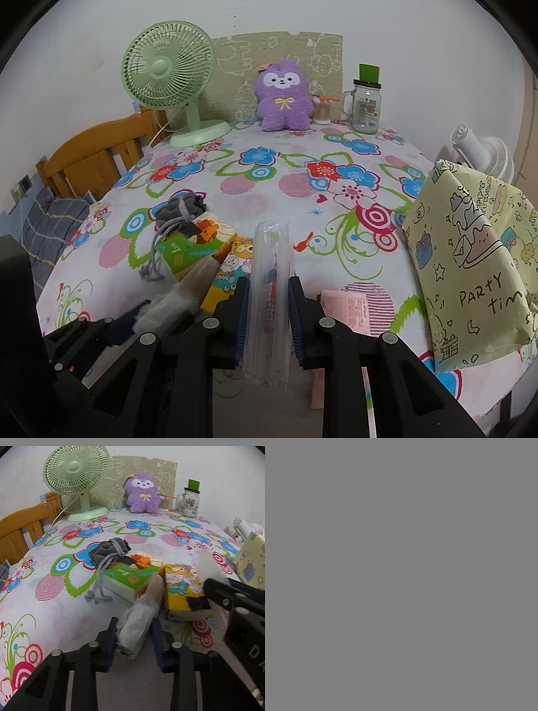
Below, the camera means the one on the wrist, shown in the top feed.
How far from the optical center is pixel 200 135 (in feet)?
1.496

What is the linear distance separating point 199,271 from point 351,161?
0.315 m

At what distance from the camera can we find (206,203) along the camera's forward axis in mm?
274

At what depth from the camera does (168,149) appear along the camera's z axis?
0.466 m

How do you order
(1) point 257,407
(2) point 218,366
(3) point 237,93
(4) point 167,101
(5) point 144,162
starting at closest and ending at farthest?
(2) point 218,366 → (1) point 257,407 → (4) point 167,101 → (5) point 144,162 → (3) point 237,93

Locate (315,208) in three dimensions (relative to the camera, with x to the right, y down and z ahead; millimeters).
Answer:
(58, -27, 247)

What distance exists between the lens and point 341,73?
45.6cm

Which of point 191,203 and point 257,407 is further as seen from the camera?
point 191,203

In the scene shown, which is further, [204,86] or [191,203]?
[204,86]

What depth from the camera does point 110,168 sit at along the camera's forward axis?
65.6 centimetres

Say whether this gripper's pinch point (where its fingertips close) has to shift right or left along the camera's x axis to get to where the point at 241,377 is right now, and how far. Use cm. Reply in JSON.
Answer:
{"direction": "left", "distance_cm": 2.0}

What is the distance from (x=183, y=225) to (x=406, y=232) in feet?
0.783

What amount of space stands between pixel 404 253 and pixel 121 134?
0.857 metres

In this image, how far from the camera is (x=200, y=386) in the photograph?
4.7 cm

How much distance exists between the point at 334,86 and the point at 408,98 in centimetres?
27.4

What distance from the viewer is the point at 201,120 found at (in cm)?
58.2

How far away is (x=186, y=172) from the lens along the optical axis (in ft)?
1.147

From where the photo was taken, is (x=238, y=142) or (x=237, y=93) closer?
(x=238, y=142)

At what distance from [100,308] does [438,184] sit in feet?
1.153

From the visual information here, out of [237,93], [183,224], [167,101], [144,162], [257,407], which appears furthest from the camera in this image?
[237,93]

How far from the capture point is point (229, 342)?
73mm

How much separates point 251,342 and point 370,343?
2.46 inches

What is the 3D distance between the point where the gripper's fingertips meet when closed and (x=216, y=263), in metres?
0.063

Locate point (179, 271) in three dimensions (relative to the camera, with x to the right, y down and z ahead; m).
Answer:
(-0.077, 0.036, 0.167)

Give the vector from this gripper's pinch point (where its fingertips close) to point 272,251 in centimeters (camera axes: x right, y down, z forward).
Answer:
(0.2, -2.4, 0.1)

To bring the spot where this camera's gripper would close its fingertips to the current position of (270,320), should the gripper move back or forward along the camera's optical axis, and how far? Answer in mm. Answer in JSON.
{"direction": "back", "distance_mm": 22}

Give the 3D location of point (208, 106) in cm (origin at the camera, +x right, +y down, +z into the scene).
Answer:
(-18.7, -39.0, 55.3)
